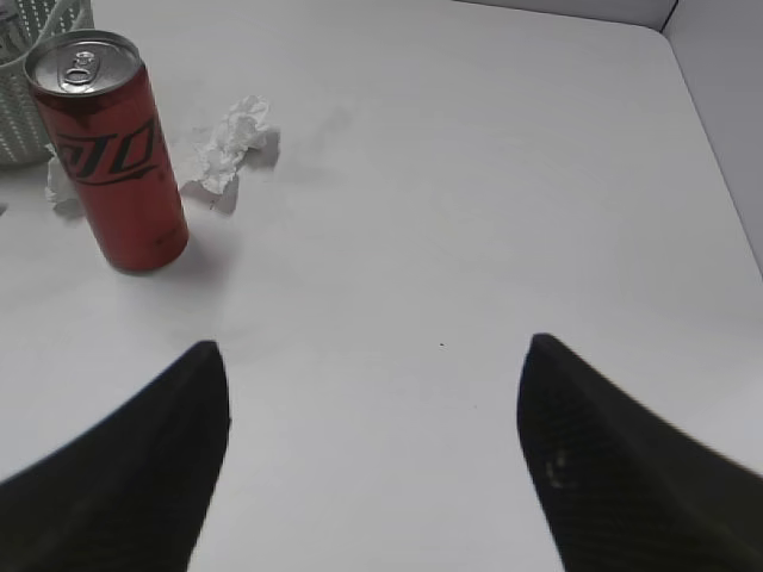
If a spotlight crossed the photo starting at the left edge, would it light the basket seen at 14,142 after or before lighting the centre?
before
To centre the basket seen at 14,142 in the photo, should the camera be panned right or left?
left
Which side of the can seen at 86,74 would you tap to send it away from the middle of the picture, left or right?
right
